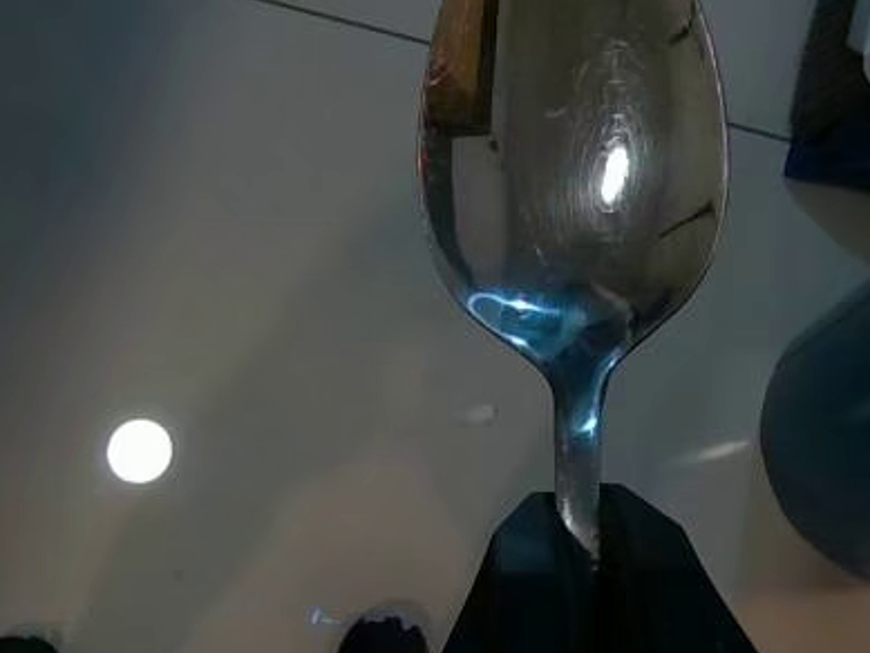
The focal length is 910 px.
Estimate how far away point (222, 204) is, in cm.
70.2
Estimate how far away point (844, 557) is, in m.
0.678
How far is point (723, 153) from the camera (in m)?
0.117
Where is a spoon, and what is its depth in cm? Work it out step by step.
Pixel: (571, 139)
Opposite edges: (426, 222), (721, 222)
Size in pixels = 721 - 426 = 295 px
Real size ≈ 3.9 cm
Depth = focal length · real size / size in pixels = 910 · 3.9 / 295 = 12.0 cm
